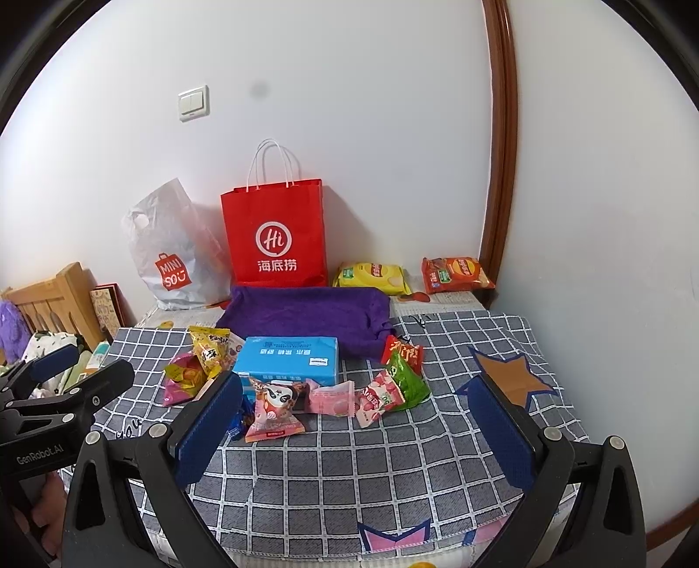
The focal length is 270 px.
The real-world distance between the panda packet located at (x=273, y=408) and the surface at (x=396, y=286) is approximately 43.1 centimeters.
The surface at (x=321, y=375) and the surface at (x=313, y=180) sit about 46.6 centimeters from each other.
A string stretched from the surface at (x=569, y=406) to the surface at (x=411, y=454) would measure 31.9 centimeters.
In the real scene, the surface at (x=419, y=513) and the surface at (x=338, y=143) are separated by 70.6 centimeters, point to point.
From where the picture was taken, the surface at (x=313, y=180) is about 60.5 centimeters away.
The depth of the surface at (x=321, y=375) minus the depth of the panda packet located at (x=273, y=408) comes out to 4.8 centimeters.
